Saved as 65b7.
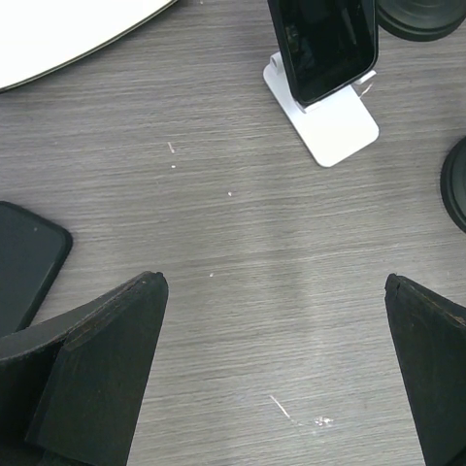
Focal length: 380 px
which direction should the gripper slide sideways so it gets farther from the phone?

left

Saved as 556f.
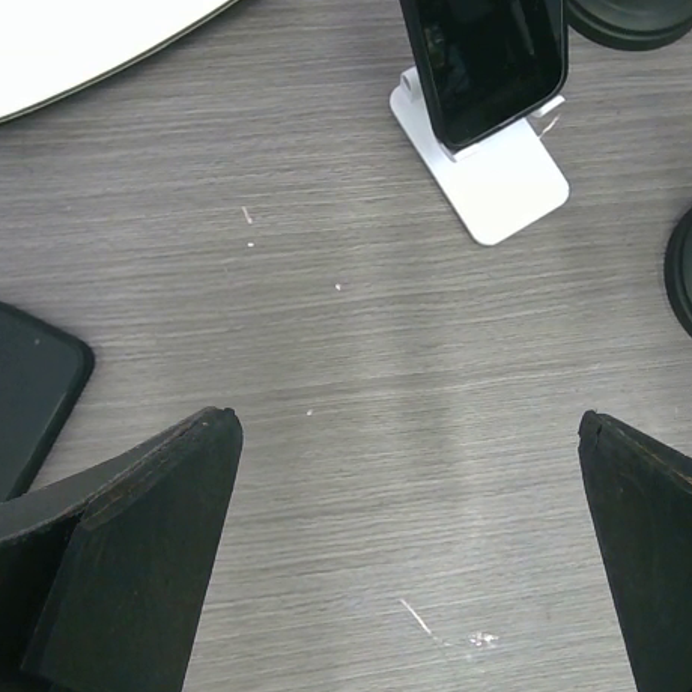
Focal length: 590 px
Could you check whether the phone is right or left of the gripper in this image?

right

